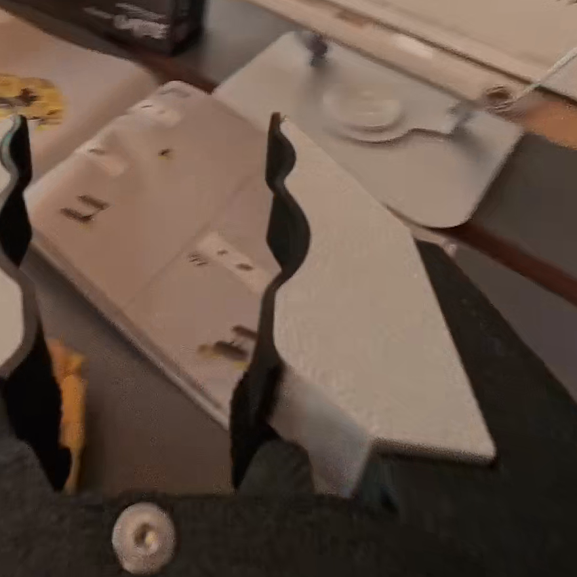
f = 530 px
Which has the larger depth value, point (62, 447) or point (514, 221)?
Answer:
point (514, 221)
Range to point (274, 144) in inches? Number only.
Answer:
4.9
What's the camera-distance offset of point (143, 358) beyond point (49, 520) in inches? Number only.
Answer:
10.8
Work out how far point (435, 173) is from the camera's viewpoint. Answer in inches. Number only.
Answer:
17.5
